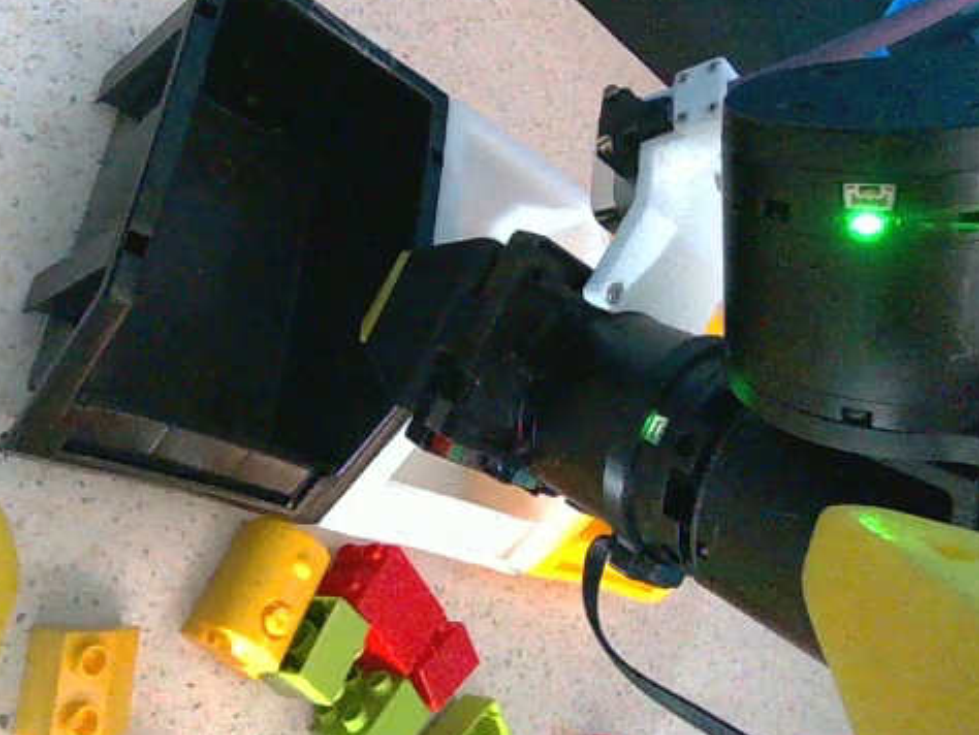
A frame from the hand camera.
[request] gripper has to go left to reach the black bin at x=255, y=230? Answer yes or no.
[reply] Yes.
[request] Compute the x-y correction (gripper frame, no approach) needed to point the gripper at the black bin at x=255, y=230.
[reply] Left 6.8 centimetres, down 8.1 centimetres.
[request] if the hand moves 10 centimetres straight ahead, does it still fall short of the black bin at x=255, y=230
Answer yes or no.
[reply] Yes.
